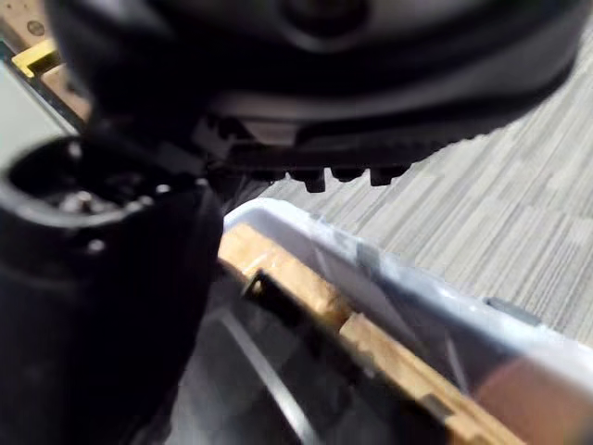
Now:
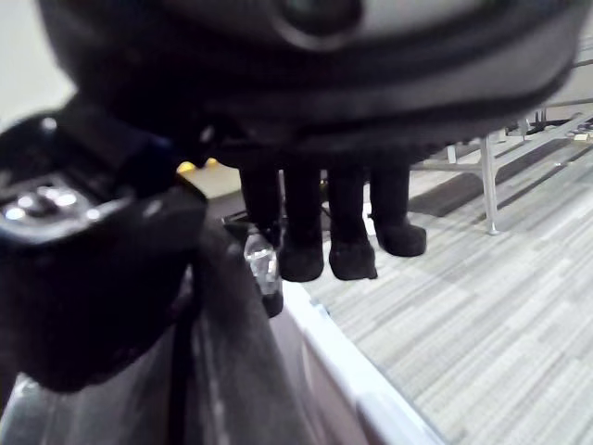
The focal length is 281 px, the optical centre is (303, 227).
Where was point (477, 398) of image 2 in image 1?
[452, 258]
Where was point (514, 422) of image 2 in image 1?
[484, 268]
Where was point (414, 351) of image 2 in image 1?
[395, 238]
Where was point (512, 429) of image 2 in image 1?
[483, 273]
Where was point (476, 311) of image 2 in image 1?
[442, 190]
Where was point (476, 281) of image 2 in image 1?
[439, 163]
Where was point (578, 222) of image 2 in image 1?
hidden
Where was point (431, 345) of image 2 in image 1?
[408, 228]
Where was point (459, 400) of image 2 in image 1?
[438, 264]
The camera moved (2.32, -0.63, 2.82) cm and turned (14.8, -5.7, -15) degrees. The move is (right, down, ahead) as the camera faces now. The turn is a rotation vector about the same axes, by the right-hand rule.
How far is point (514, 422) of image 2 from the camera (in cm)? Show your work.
Match in image 1: (484, 268)
Lens distortion: small
With the camera's turn undone = (484, 268) rotated by (-14.8, 5.7, 15) degrees = (518, 413)
Shift in y = 413 − 422 = -9 px, too small to triangulate
Depth ≈ 59.4 cm
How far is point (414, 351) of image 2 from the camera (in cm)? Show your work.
Match in image 1: (395, 238)
Lens distortion: small
With the camera's turn undone = (395, 238) rotated by (-14.8, 5.7, 15) degrees = (417, 345)
Shift in y = 345 − 351 = -6 px, too small to triangulate
Depth ≈ 82.6 cm
